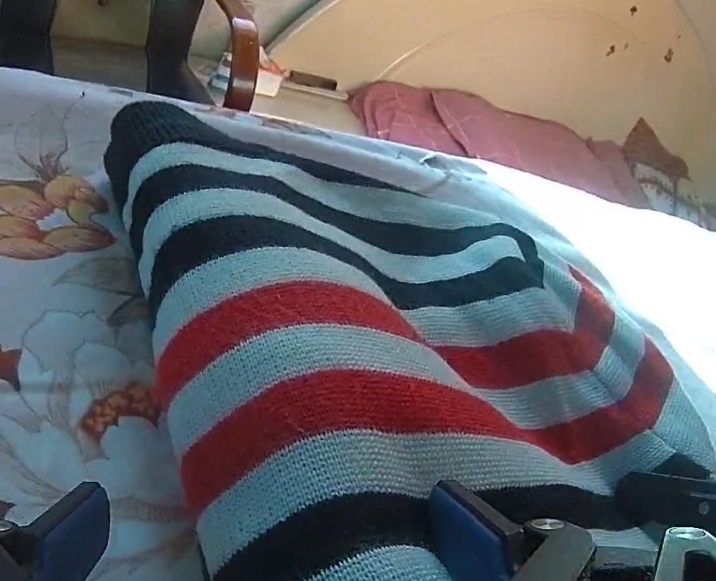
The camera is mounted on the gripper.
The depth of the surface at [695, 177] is two hundred fifty-three centimetres.
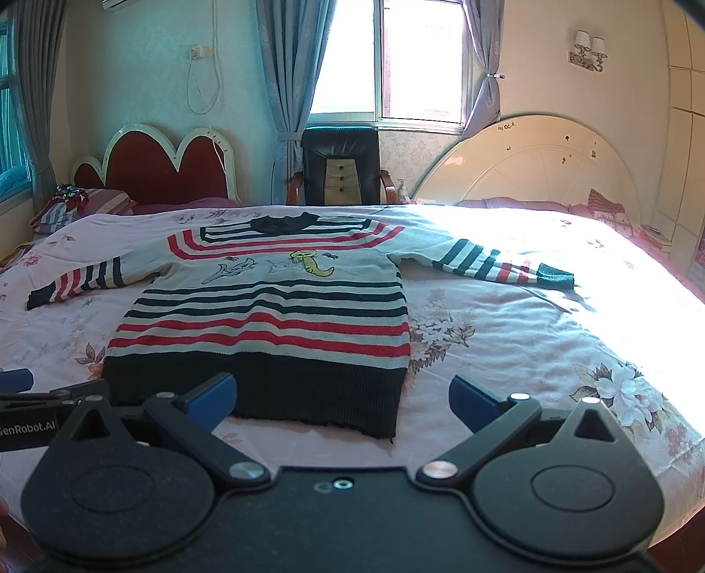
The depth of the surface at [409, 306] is forty-nine centimetres.
